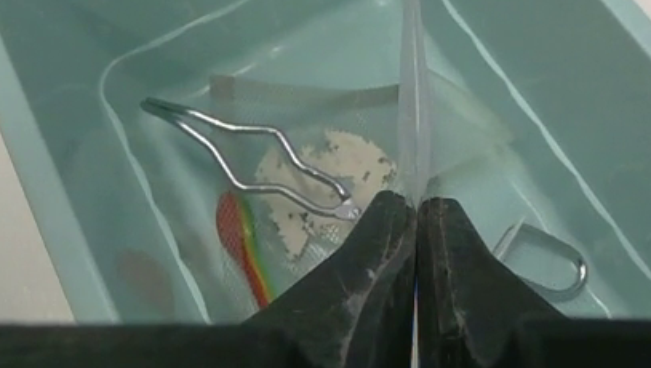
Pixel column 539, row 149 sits 33.7 cm from the camera.
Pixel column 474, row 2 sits 33.5 cm from the camera.
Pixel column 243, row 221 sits 36.7 cm from the camera.
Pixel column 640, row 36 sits 23.0 cm from the camera.
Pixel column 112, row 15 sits 34.2 cm from the camera.
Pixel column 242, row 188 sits 36.9 cm from the camera.
